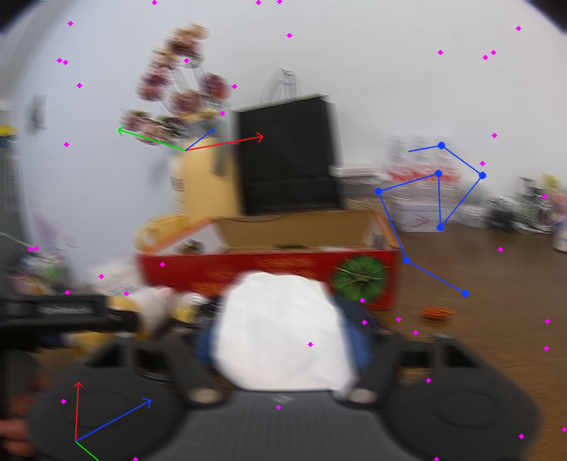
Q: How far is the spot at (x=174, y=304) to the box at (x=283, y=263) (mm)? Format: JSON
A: {"value_mm": 130}
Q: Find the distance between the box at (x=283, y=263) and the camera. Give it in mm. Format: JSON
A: {"value_mm": 275}
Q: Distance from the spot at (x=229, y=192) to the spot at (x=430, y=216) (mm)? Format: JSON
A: {"value_mm": 454}
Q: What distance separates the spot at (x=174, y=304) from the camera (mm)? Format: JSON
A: {"value_mm": 274}
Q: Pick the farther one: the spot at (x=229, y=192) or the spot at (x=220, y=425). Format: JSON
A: {"value": "spot at (x=229, y=192)"}
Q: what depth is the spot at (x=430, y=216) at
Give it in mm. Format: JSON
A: {"value_mm": 521}
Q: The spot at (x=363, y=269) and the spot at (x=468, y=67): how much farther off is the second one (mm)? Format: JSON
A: {"value_mm": 189}
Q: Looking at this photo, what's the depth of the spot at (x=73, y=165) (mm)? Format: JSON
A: {"value_mm": 1054}
